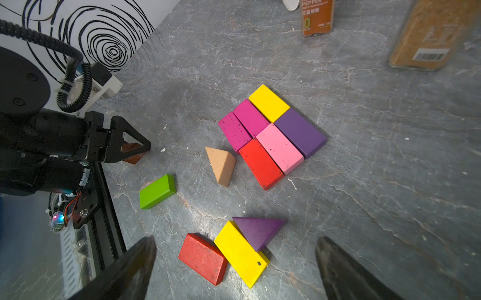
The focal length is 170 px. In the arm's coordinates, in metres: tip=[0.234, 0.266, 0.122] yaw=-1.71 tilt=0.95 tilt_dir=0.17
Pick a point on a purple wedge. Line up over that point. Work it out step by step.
Purple wedge: pixel (257, 231)
Going straight down, the gripper lands at: (272, 239)
Error right in the image ≈ -0.013 m
Error up in the image ≈ 0.007 m
Image right, in the arm's axes = (cos(yaw), sin(yaw)) = (cos(-1.71), sin(-1.71)) = (-0.139, -0.990)
Image up, in the arm's axes = (-sin(yaw), cos(yaw)) = (0.990, -0.139)
Move = error right * image right + error up * image up = -0.013 * (-0.139, -0.990) + 0.007 * (0.990, -0.139) = (0.009, 0.012) m
Goal = tip + move = (0.234, 0.266) + (0.009, 0.012) = (0.243, 0.278) m
Length of the move = sqrt(0.009^2 + 0.012^2) = 0.015 m
Already lined up (within 0.02 m)? 0.015 < 0.02, so yes
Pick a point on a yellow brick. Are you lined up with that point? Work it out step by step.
Yellow brick: pixel (240, 255)
Going straight down, the gripper lands at: (272, 239)
Error right in the image ≈ -0.037 m
Error up in the image ≈ -0.016 m
Image right, in the arm's axes = (cos(yaw), sin(yaw)) = (cos(-1.71), sin(-1.71)) = (-0.139, -0.990)
Image up, in the arm's axes = (-sin(yaw), cos(yaw)) = (0.990, -0.139)
Move = error right * image right + error up * image up = -0.037 * (-0.139, -0.990) + (-0.016) * (0.990, -0.139) = (-0.011, 0.039) m
Goal = tip + move = (0.234, 0.266) + (-0.011, 0.039) = (0.223, 0.305) m
Length of the move = sqrt((-0.011)^2 + 0.039^2) = 0.041 m
Lined up (within 0.02 m)? 0.041 >= 0.02, so no
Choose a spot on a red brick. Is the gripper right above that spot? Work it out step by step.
Red brick: pixel (203, 258)
Going straight down, the gripper lands at: (272, 239)
Error right in the image ≈ -0.086 m
Error up in the image ≈ -0.021 m
Image right, in the arm's axes = (cos(yaw), sin(yaw)) = (cos(-1.71), sin(-1.71)) = (-0.139, -0.990)
Image up, in the arm's axes = (-sin(yaw), cos(yaw)) = (0.990, -0.139)
Move = error right * image right + error up * image up = -0.086 * (-0.139, -0.990) + (-0.021) * (0.990, -0.139) = (-0.009, 0.088) m
Goal = tip + move = (0.234, 0.266) + (-0.009, 0.088) = (0.225, 0.354) m
Length of the move = sqrt((-0.009)^2 + 0.088^2) = 0.088 m
Lined up (within 0.02 m)? 0.088 >= 0.02, so no
